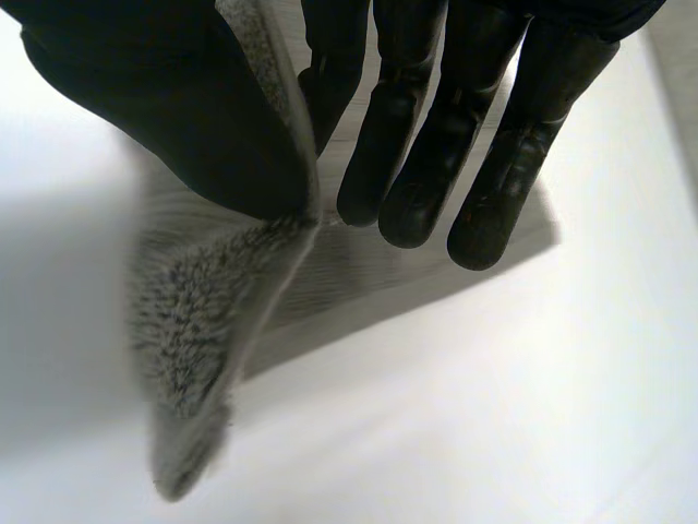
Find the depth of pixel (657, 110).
~56.5 centimeters
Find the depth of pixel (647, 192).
~51.8 centimeters
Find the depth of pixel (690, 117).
~56.4 centimeters
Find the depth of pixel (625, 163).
~50.6 centimeters
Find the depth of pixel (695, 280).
~54.1 centimeters
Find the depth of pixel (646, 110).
~55.2 centimeters
